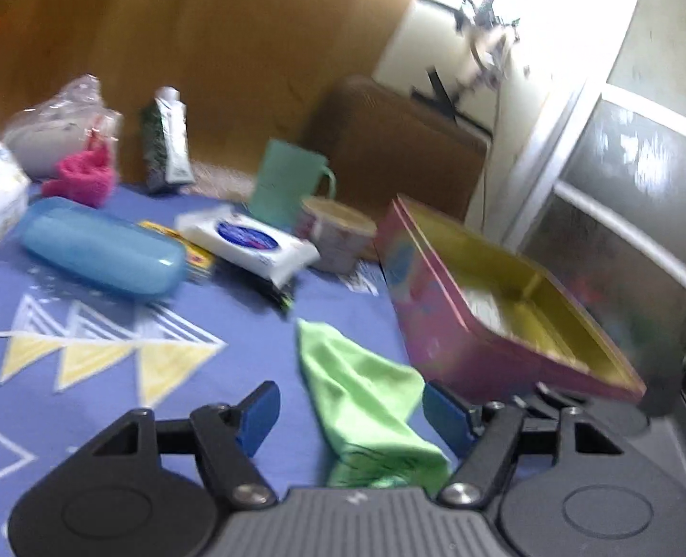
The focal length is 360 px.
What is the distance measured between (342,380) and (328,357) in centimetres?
1.8

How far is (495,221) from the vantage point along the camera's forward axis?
74.4cm

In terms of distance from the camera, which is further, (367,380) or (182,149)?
(182,149)

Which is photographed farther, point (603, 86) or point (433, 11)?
point (603, 86)

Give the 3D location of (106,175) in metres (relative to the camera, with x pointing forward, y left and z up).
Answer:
(0.260, 0.213, 0.096)

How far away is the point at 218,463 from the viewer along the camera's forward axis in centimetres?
6.5

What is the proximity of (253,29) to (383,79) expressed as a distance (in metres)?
0.214

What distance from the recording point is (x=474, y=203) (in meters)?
0.719

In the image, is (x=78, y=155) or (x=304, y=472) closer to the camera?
(x=304, y=472)

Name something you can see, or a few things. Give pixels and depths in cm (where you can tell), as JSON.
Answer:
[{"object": "open pink tin", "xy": [500, 306]}, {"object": "green cup", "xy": [291, 182], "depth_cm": 41.5}, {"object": "blue tablecloth", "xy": [110, 321], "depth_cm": 17.3}, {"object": "light green cloth", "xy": [366, 402], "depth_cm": 18.4}]

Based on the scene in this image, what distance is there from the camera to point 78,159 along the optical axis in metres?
0.247

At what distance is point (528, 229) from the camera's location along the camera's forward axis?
2.321ft

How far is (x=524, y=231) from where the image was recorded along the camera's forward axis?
0.713 meters

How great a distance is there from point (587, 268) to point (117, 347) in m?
0.743

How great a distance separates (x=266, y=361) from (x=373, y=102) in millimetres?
425

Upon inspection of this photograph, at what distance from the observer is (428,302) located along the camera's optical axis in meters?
0.274

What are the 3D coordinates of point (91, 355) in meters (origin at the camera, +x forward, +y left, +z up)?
(0.147, 0.130, -0.037)

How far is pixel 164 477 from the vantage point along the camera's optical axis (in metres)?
0.056
